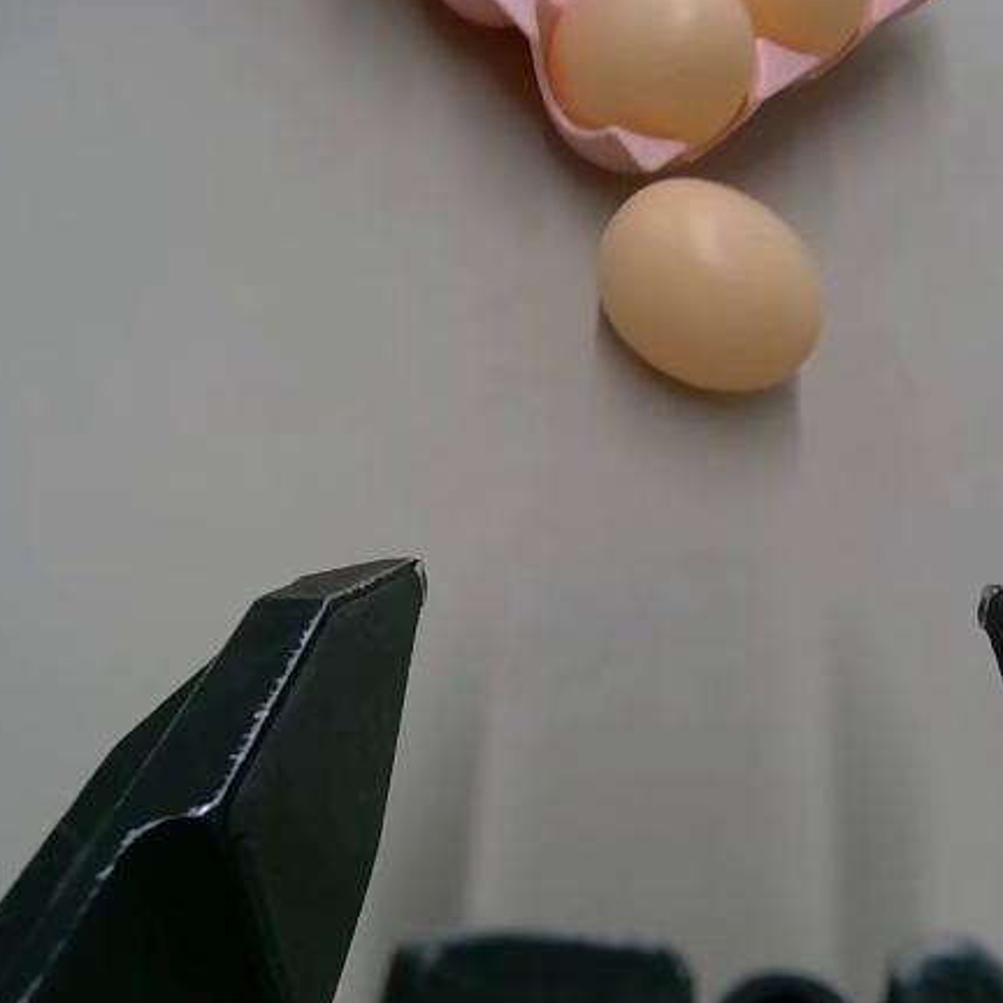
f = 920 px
How much jaw opening does the egg @ (711, 291) require? (in cm)
=> 4.3 centimeters
